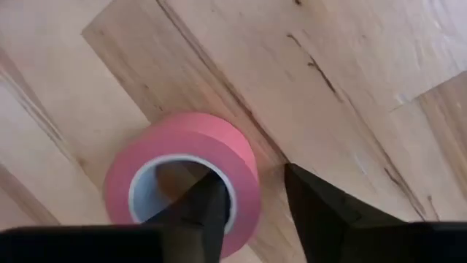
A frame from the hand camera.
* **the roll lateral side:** left
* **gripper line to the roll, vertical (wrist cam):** 0.025 m up
